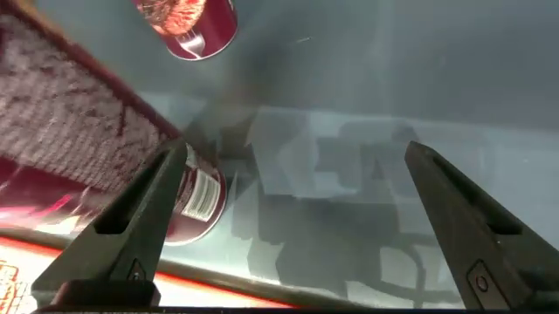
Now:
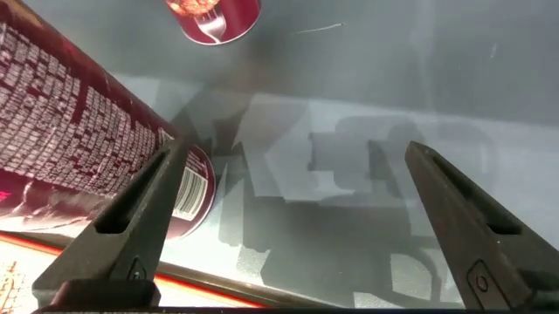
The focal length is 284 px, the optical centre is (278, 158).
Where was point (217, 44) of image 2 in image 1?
[198, 60]
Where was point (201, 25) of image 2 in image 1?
[182, 44]
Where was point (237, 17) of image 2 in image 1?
[214, 35]
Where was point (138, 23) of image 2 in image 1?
[126, 42]
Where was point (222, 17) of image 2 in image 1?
[200, 36]
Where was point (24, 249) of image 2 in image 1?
[23, 252]
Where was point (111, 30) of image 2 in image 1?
[102, 49]
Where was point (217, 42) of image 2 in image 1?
[197, 57]
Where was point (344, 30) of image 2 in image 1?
[312, 44]
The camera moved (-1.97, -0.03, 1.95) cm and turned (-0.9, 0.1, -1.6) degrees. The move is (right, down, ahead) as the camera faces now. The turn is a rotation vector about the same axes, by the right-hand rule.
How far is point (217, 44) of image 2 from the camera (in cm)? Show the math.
Match in image 1: (198, 60)
Lens distortion: small
Corrected for the turn = (198, 60) rotated by (0.9, -0.1, 1.6) degrees = (200, 53)
Shift in x = 200 - 217 = -17 px
Pixels from centre = 200 - 278 = -78 px
Depth = (focal length · move right - pixels from centre · move ahead) / shift = (284 · (-1.97) - (-78) · 1.95) / (-17) = (-559.48 - (-152.1)) / (-17) = -407.38 / (-17) = 24.0 cm
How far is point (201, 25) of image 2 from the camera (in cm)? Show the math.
Match in image 1: (182, 44)
Lens distortion: small
Corrected for the turn = (182, 44) rotated by (0.9, -0.1, 1.6) degrees = (184, 36)
Shift in x = 184 - 201 = -17 px
Pixels from centre = 184 - 278 = -94 px
Depth = (focal length · move right - pixels from centre · move ahead) / shift = (284 · (-1.97) - (-94) · 1.95) / (-17) = (-559.48 - (-183.3)) / (-17) = -376.18 / (-17) = 22.1 cm
